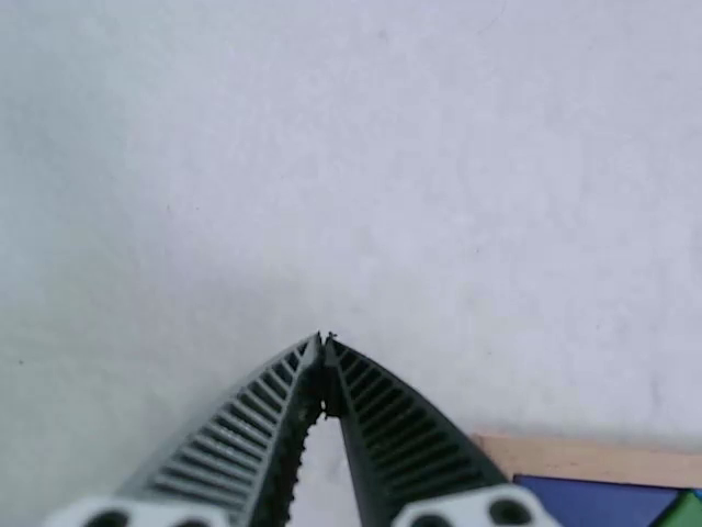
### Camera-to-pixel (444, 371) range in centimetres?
15.5

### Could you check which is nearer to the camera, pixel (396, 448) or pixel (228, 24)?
pixel (396, 448)

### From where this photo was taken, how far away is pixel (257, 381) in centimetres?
10.5

